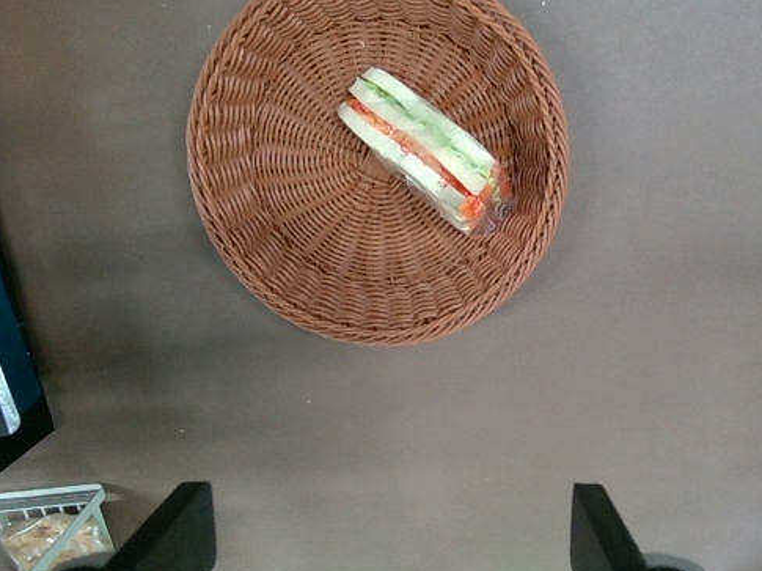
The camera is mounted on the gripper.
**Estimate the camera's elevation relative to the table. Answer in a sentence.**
The camera is 0.526 metres above the table.

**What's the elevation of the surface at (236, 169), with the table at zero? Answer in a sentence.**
Relative to the table, the height of the surface at (236, 169) is 0.022 metres.

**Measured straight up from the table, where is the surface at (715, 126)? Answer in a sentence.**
Measured up from the table, the surface at (715, 126) is at 0.000 metres.

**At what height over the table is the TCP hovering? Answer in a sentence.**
The fingertips are 0.389 metres off the table.

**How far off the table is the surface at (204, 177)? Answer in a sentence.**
Relative to the table, the height of the surface at (204, 177) is 0.045 metres.

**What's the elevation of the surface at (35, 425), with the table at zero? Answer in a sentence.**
Relative to the table, the height of the surface at (35, 425) is 0.058 metres.

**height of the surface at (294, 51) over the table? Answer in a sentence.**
Relative to the table, the height of the surface at (294, 51) is 0.015 metres.

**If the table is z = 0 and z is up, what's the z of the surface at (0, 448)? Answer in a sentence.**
Relative to the table, the height of the surface at (0, 448) is 0.102 metres.

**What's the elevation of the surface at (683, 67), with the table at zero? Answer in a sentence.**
Relative to the table, the height of the surface at (683, 67) is 0.000 metres.

